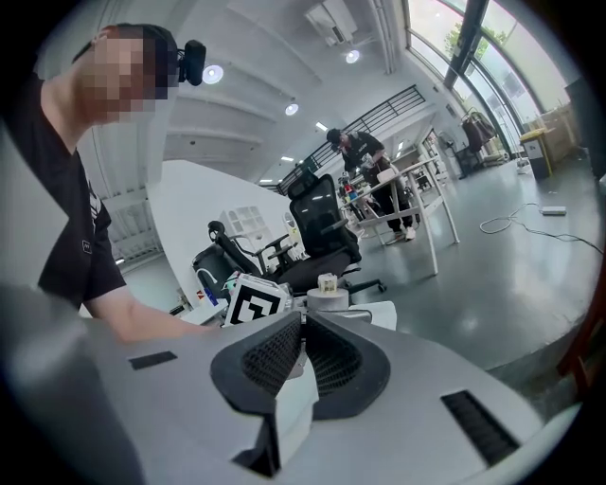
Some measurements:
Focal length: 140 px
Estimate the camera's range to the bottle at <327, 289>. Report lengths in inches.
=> about 8.7 in
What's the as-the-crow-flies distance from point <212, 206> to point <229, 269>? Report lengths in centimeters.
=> about 200.6 cm
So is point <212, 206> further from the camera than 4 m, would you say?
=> nope
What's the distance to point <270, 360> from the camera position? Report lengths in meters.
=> about 0.072 m
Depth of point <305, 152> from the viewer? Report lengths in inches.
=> about 275.1 in
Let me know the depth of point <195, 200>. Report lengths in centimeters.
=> about 243.8 cm
